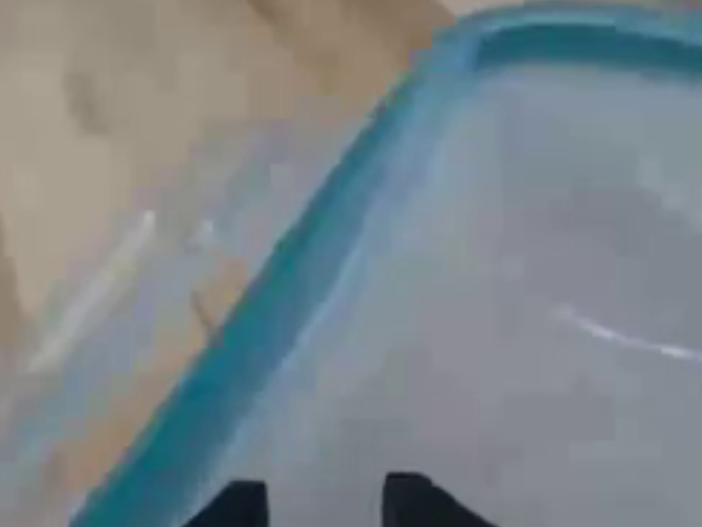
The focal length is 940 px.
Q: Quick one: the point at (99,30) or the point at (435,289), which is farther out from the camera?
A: point at (99,30)
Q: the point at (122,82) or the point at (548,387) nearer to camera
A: point at (548,387)
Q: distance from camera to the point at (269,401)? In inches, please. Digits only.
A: 8.5
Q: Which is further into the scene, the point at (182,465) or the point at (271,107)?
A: point at (271,107)
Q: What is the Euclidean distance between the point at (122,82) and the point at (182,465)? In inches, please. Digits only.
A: 6.4
